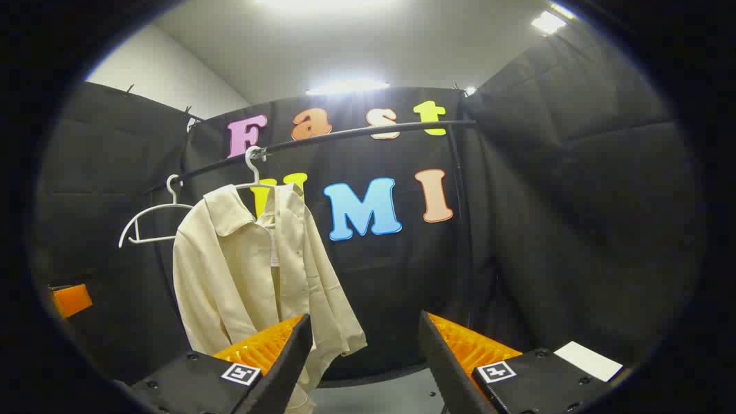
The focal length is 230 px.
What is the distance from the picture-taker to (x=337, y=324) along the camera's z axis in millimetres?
552

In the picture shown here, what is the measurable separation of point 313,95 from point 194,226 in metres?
1.238

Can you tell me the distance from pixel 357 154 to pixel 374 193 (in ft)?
0.834

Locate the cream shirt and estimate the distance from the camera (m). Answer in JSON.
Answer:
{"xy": [252, 266], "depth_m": 0.334}

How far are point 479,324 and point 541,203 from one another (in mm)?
876

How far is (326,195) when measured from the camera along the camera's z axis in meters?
1.072

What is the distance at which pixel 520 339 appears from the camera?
716 millimetres

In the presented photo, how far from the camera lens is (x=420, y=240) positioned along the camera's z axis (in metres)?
1.061

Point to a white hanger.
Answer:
(254, 166)

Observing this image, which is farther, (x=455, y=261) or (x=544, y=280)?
(x=455, y=261)

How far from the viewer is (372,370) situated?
1.002 metres

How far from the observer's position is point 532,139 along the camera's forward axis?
0.695m

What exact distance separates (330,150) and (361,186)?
281mm

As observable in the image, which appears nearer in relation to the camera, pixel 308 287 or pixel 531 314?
pixel 308 287

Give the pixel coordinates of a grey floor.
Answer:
[384, 401]

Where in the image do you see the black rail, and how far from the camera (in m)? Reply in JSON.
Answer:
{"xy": [363, 132], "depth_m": 0.410}

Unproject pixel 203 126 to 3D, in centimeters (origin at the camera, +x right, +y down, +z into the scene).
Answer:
(-107.8, -63.8, 106.0)

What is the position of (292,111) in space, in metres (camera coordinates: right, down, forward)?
(-0.441, -0.655, 1.151)

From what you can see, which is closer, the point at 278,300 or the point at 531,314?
the point at 278,300

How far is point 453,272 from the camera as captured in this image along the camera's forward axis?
3.483ft

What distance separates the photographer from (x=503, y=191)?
3.043 feet
